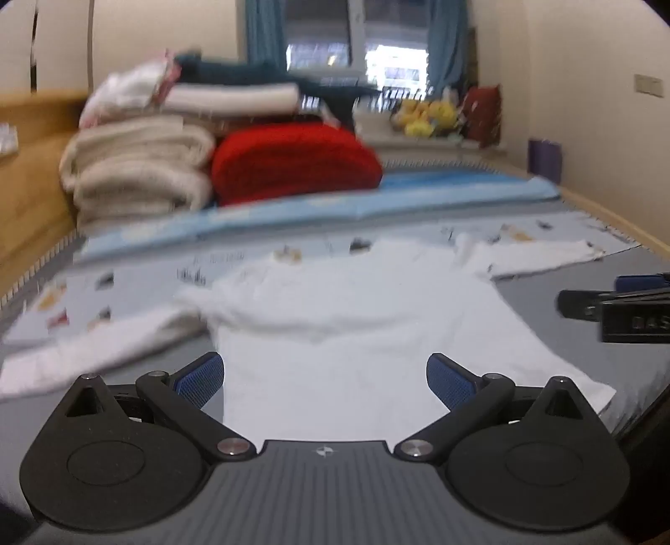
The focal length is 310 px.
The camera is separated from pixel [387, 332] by 431 millimeters.
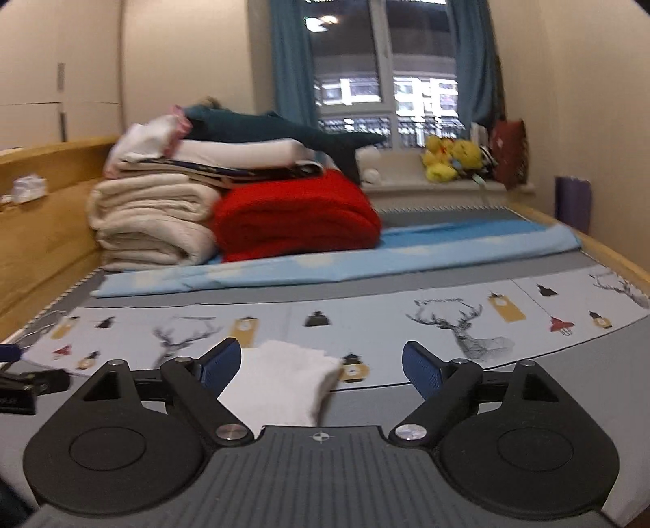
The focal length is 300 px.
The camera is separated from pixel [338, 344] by 593 millimeters.
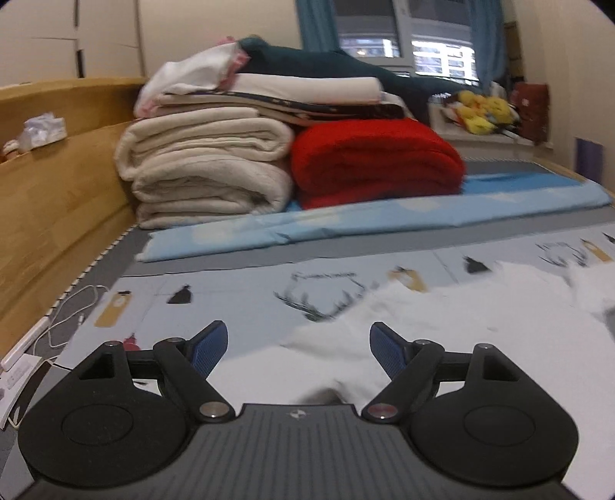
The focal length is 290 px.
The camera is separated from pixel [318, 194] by 871 millimeters.
